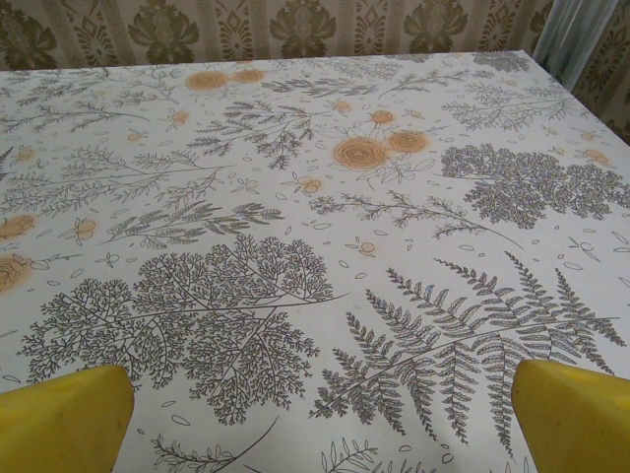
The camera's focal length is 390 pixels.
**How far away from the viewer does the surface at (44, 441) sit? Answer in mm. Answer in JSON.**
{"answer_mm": 66}

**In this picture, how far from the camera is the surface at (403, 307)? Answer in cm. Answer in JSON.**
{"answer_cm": 20.2}

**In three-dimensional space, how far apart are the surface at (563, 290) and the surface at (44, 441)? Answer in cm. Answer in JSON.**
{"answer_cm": 23.2}

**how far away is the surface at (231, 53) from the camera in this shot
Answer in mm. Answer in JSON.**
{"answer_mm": 409}

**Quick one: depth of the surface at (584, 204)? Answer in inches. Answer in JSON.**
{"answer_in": 10.0}

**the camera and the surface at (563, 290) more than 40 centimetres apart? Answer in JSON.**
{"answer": false}

